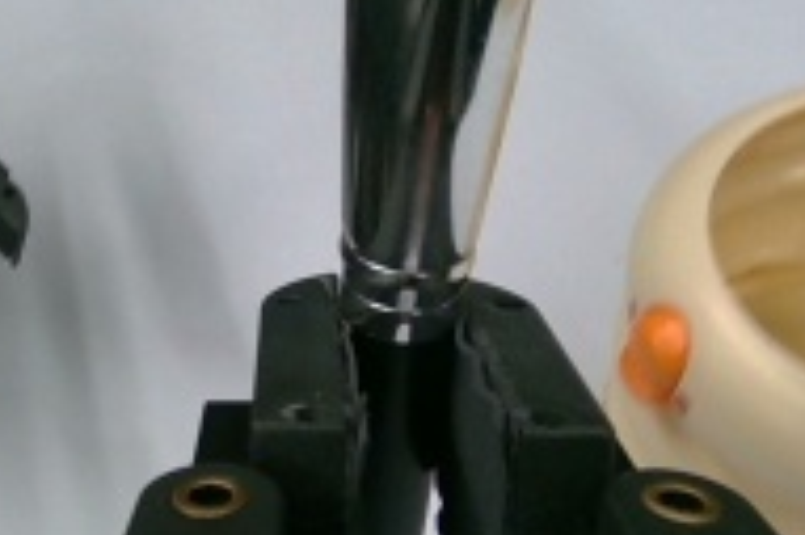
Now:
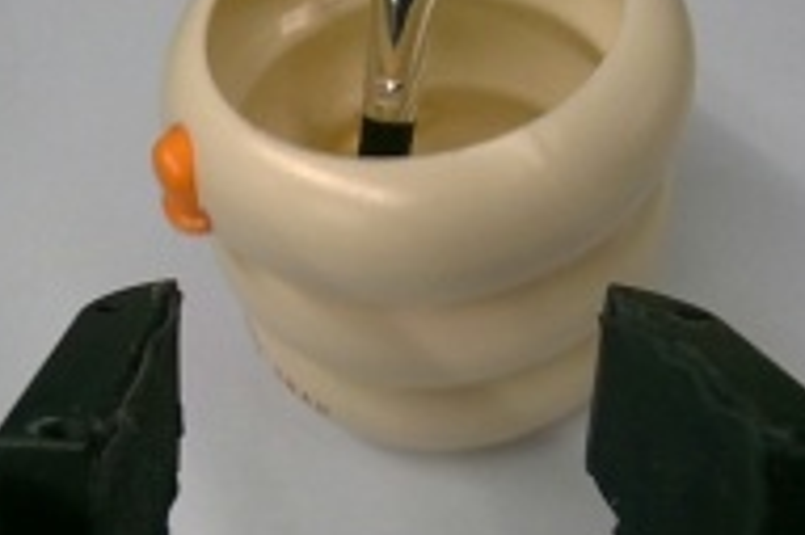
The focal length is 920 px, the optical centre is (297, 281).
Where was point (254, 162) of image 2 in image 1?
[765, 374]
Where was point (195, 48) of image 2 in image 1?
[698, 230]
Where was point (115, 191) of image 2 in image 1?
hidden
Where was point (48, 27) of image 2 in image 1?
hidden
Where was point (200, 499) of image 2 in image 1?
out of view
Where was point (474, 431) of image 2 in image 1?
out of view
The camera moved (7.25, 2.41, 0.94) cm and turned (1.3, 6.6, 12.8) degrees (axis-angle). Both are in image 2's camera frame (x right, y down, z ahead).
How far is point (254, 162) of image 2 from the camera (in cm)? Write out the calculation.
Match in image 1: (765, 374)
Lens distortion: small
With the camera's turn undone = (765, 374) rotated by (-1.3, -6.6, -12.8) degrees = (650, 300)
Parallax in x = 650 − 254 = 396 px
Pixels from centre = 650 − 297 = 353 px
Depth = (focal length × move right − pixels from centre × move ahead) / parallax = (920 × 7.25 − 353 × 0.94) / 396 = (6670 − 331.82) / 396 = 6338.18 / 396 = 16.0 cm
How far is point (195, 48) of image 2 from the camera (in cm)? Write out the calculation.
Match in image 1: (698, 230)
Lens distortion: small
With the camera's turn undone = (698, 230) rotated by (-1.3, -6.6, -12.8) degrees = (560, 180)
Parallax in x = 560 − 195 = 365 px
Pixels from centre = 560 − 297 = 263 px
Depth = (focal length × move right − pixels from centre × move ahead) / parallax = (920 × 7.25 − 263 × 0.94) / 365 = (6670 − 247.22) / 365 = 6422.78 / 365 = 17.6 cm
